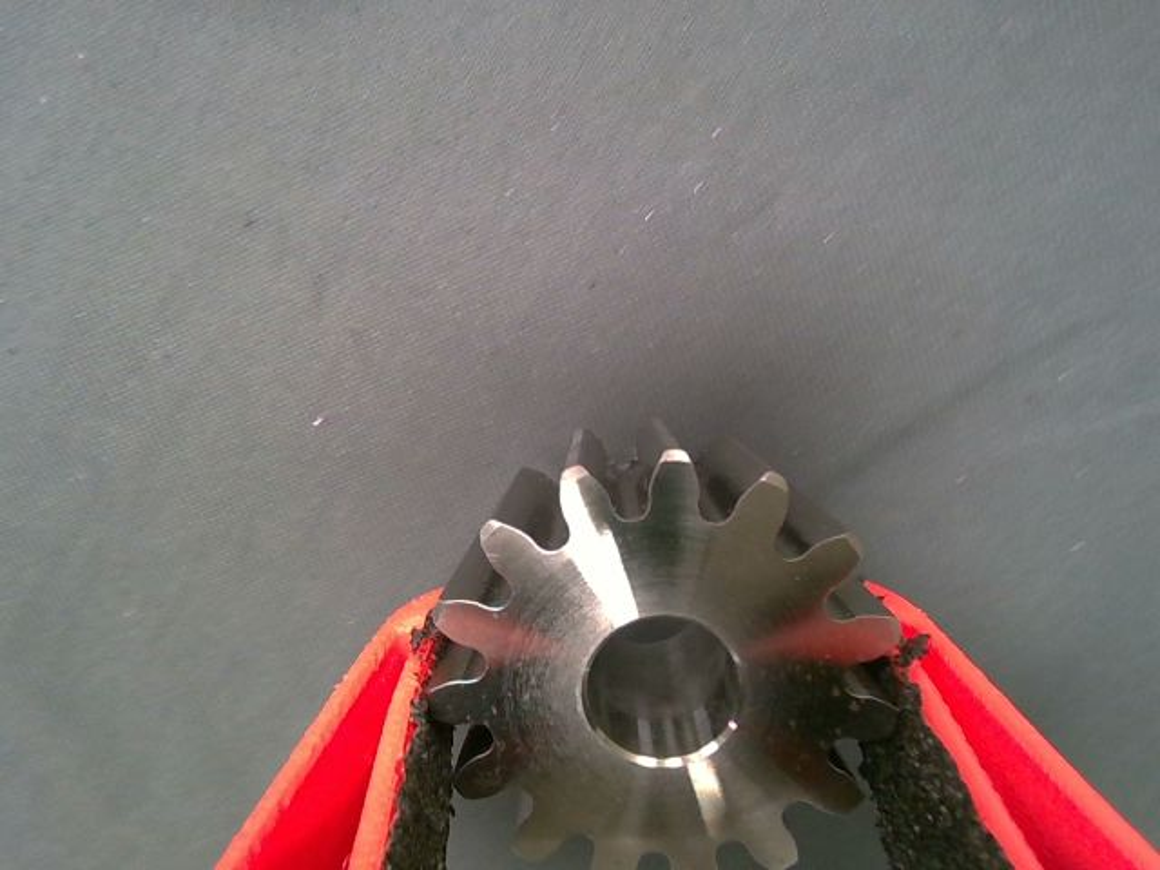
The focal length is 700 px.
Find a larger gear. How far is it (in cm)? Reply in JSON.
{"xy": [660, 669], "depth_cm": 8.2}
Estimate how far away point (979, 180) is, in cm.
12.0
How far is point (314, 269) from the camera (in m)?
0.121
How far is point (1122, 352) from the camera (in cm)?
13.0
